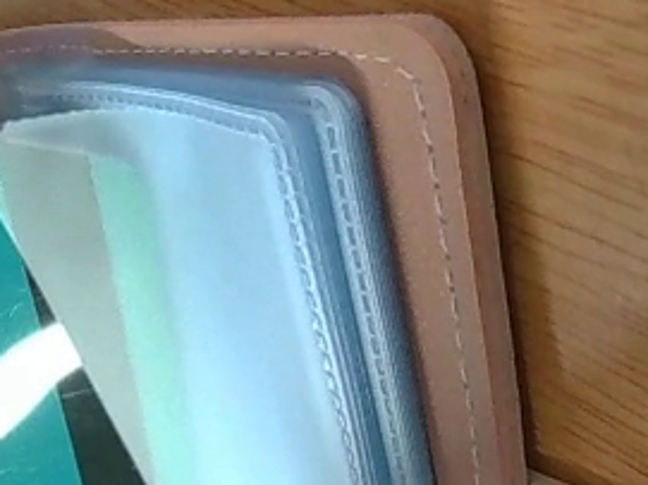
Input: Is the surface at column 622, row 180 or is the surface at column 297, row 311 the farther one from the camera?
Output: the surface at column 297, row 311
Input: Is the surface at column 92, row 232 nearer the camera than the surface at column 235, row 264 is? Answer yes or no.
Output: no
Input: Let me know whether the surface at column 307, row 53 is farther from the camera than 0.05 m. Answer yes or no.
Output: yes
